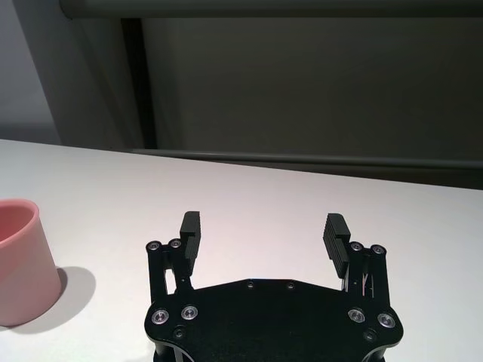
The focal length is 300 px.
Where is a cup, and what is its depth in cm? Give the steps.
Position in the image: (29, 277)
Edge pixels: (30, 201), (30, 320)
Apparent size = 320 − 201 = 119 px
Real size ≈ 9.6 cm
Distance = focal length × real size ÷ apparent size = 300 × 9.6 ÷ 119 = 24.2 cm
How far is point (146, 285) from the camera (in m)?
0.270
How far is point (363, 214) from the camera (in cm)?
36.2
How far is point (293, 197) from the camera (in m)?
0.395
